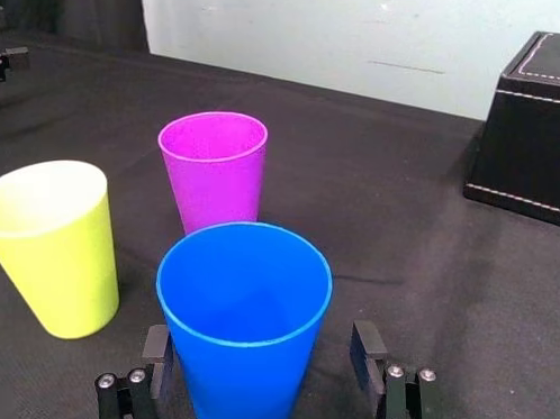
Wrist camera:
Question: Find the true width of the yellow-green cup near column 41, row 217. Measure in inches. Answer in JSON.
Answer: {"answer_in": 2.2}

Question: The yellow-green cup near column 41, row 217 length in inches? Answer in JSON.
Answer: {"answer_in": 3.7}

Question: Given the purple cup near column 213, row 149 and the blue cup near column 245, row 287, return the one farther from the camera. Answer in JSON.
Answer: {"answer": "purple cup"}

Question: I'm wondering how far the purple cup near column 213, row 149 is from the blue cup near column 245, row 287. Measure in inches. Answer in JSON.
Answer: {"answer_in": 4.8}

